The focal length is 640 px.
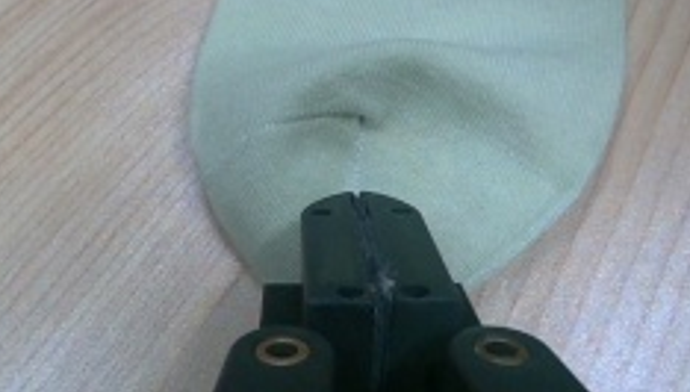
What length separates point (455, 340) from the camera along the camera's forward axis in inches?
2.84

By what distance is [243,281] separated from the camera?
0.107 m

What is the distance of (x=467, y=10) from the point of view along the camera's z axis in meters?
0.128

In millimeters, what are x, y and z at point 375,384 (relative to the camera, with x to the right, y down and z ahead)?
(4, 22, 75)

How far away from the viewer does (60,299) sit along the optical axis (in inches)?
4.24

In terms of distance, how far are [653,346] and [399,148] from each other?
0.055 meters

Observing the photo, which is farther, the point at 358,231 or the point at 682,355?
the point at 682,355

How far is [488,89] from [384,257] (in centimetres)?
4.5

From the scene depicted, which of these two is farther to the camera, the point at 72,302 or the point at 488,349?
the point at 72,302

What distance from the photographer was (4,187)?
4.57 inches

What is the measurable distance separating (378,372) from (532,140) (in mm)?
55

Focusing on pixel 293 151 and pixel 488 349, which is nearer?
pixel 488 349

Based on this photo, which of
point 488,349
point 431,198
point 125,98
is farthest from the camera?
point 125,98

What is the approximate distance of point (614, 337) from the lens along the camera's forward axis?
4.41 inches

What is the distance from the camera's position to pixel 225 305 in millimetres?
109

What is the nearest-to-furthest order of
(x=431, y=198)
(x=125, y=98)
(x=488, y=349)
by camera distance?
1. (x=488, y=349)
2. (x=431, y=198)
3. (x=125, y=98)

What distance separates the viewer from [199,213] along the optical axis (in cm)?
11.3

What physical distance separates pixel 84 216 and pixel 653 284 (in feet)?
0.339

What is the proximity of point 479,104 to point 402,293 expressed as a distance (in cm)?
4.9

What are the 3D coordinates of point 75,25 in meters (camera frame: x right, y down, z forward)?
(-0.057, -0.036, 0.133)

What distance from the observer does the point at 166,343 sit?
0.106m

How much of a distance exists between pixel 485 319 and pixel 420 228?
25mm

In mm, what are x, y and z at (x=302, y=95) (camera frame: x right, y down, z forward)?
(-8, -17, 113)
